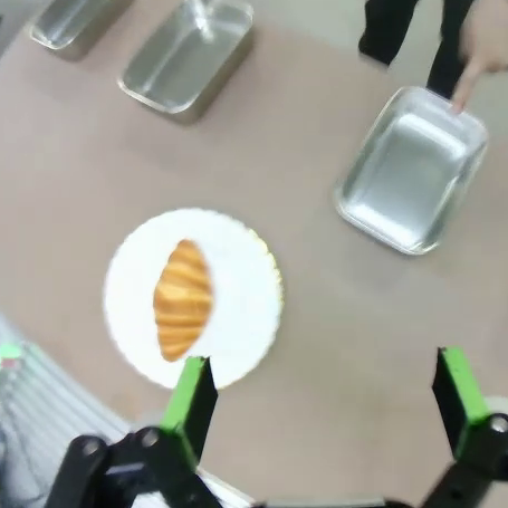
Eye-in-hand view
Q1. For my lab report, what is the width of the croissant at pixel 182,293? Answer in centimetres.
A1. Around 7.0 centimetres, I'd say.

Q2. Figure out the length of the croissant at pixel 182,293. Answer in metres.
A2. 0.121 metres or so.

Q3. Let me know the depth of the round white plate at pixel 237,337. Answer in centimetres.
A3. Close to 46.5 centimetres.

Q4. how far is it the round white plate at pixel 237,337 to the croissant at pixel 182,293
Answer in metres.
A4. Looks like 0.084 metres.

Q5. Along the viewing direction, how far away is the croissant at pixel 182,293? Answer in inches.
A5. Its depth is about 17.4 inches.

